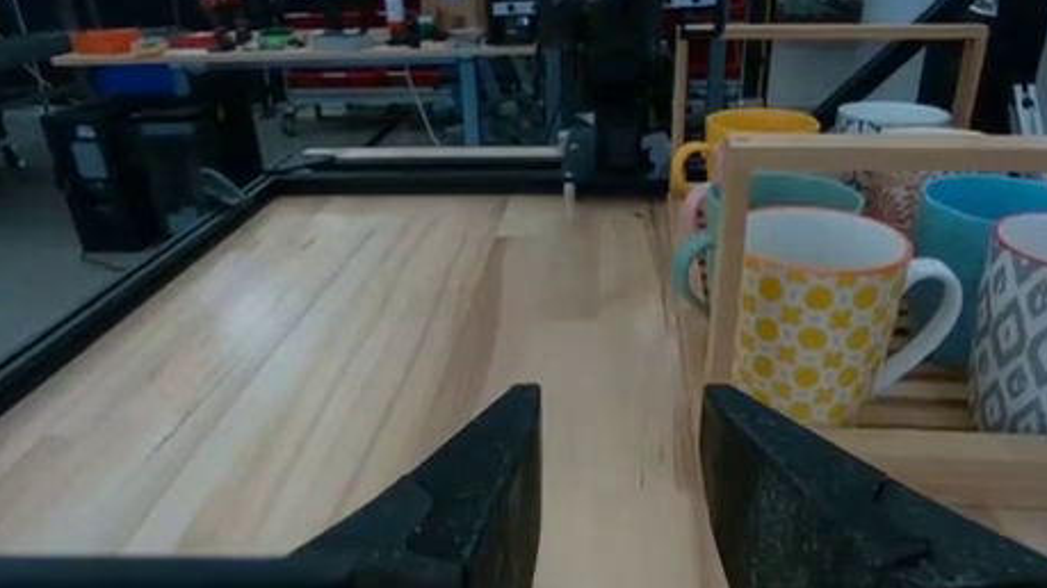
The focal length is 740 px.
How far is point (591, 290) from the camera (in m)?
0.557
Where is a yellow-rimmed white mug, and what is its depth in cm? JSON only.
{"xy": [831, 270], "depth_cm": 31.4}
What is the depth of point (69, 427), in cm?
41.1
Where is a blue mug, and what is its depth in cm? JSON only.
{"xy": [988, 201], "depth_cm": 45.1}
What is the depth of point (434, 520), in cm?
6.6
